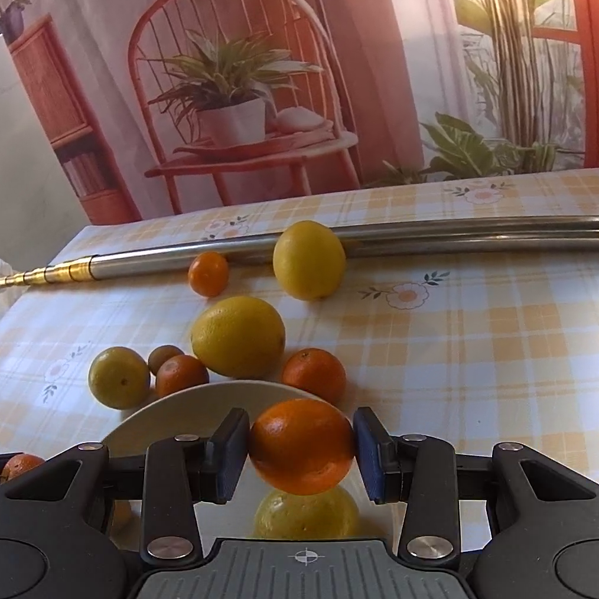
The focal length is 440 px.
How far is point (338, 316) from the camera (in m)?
0.325
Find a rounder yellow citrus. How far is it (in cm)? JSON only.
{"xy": [329, 513], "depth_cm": 16.9}
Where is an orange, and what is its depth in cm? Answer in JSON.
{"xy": [299, 442], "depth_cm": 12.2}
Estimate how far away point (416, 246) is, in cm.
33.6
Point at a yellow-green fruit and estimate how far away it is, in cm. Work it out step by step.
Pixel: (309, 252)
Endpoints: (291, 296), (326, 226)
Span in the image = sqrt((326 - 291)^2 + (296 - 226)^2) = 78 px
True span: about 5.7 cm
Distance from the camera = focal length * true span / span in the image = 440 * 5.7 / 78 = 32.2 cm
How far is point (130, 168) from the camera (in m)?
0.892
